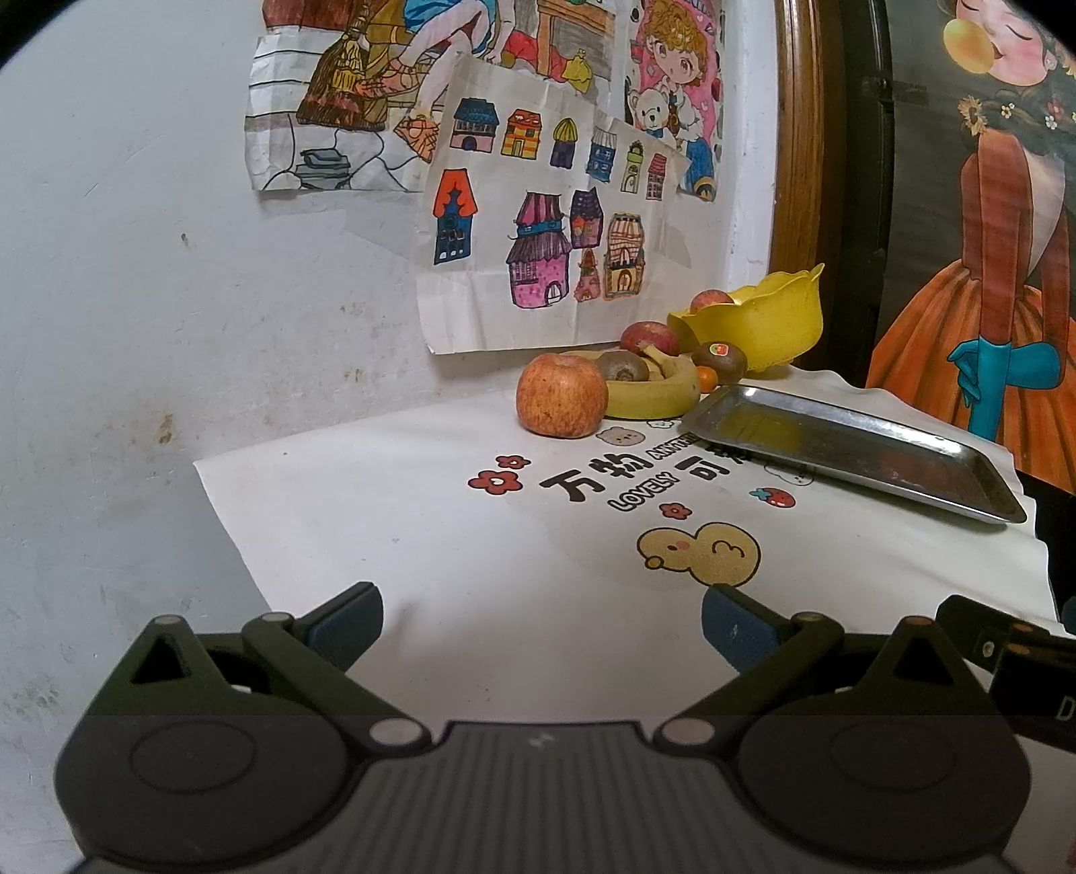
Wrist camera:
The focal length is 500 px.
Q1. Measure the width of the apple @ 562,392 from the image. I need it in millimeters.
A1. 67 mm.

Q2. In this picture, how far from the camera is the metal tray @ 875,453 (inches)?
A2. 15.0 in.

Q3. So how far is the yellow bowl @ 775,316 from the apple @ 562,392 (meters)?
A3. 0.335 m.

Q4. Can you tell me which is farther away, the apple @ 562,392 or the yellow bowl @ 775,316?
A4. The yellow bowl.

